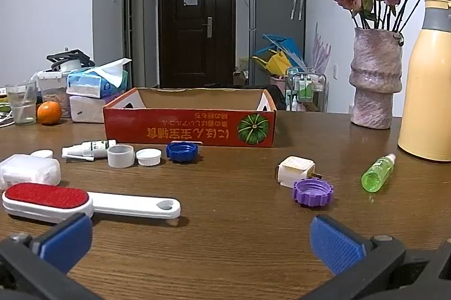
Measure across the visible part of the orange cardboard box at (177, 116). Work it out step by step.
True size ≈ 32.0 cm
Edges: (103, 115), (274, 118)
Size in the image = √((274 - 103)² + (118 - 115)²) = 171 px
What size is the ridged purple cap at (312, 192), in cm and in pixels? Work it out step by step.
True size ≈ 5.2 cm
Edges: (292, 192), (333, 192)
Size in the image = 333 - 292 = 41 px
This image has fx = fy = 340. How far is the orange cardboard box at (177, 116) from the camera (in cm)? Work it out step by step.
Distance from the camera = focal length × true size / size in the image = 340 × 32.0 / 171 = 63.6 cm
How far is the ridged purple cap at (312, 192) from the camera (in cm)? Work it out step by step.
Distance from the camera = focal length × true size / size in the image = 340 × 5.2 / 41 = 43.1 cm
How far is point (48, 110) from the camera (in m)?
0.762
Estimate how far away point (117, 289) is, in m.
0.273
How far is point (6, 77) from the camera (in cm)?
303.0
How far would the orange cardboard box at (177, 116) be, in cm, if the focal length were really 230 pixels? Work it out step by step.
Distance from the camera = focal length × true size / size in the image = 230 × 32.0 / 171 = 43.0 cm
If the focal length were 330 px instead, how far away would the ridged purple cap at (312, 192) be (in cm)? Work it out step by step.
Distance from the camera = focal length × true size / size in the image = 330 × 5.2 / 41 = 41.9 cm
